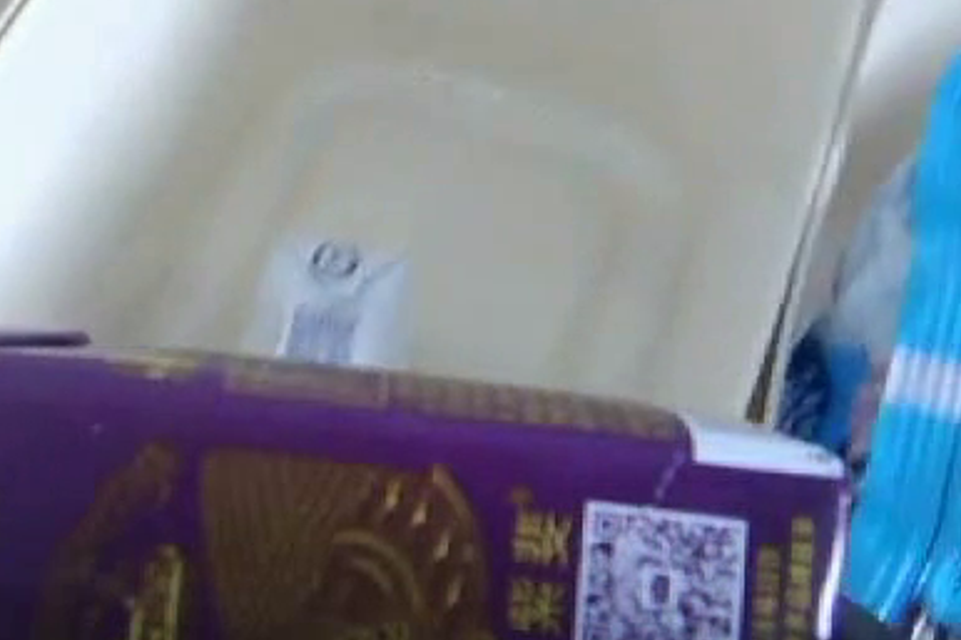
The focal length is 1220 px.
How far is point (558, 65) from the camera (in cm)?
41.4
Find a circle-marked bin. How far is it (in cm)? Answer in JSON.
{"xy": [519, 41], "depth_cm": 41.3}
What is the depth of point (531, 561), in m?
0.088
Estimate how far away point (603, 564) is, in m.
0.088
